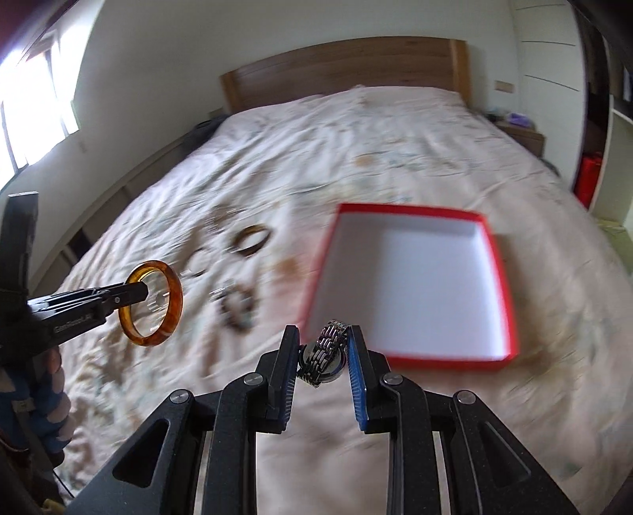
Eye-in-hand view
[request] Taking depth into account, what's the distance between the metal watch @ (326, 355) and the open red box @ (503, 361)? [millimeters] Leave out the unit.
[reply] 172
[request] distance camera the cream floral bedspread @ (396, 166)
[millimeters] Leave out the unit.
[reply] 487
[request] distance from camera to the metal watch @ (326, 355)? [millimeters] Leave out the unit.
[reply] 111
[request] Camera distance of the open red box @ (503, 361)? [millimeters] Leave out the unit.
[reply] 163
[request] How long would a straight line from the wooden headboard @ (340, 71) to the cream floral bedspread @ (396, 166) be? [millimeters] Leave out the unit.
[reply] 1414
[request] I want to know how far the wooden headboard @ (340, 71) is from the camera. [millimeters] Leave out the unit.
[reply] 1294
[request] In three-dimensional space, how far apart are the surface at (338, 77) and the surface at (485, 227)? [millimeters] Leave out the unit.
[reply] 1680
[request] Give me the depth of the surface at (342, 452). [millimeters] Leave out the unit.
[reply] 165
